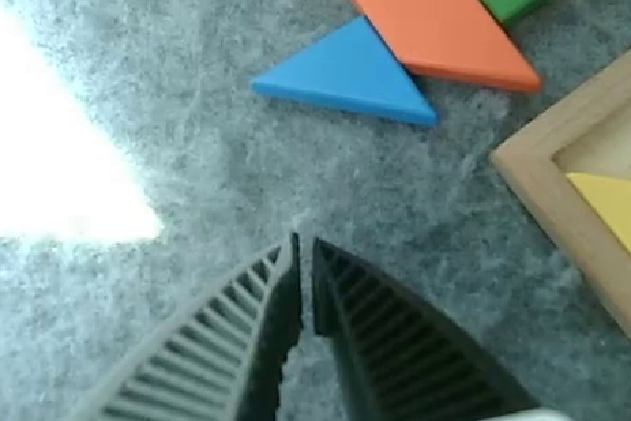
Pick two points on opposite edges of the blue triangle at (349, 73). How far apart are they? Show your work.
True span ≈ 2.2 cm
Edge pixels: (343, 111), (360, 17)
Span in pixels = √((360 - 343)² + (111 - 17)²) = 96 px
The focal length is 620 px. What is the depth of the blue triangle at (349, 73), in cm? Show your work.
Distance = focal length · true span / span in pixels = 620 · 2.2 / 96 = 14.2 cm
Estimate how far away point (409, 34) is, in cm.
14.1
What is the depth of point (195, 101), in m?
0.147
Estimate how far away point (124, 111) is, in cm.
14.7
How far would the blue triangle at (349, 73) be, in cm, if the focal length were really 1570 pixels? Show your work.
Distance = focal length · true span / span in pixels = 1570 · 2.2 / 96 = 36.0 cm
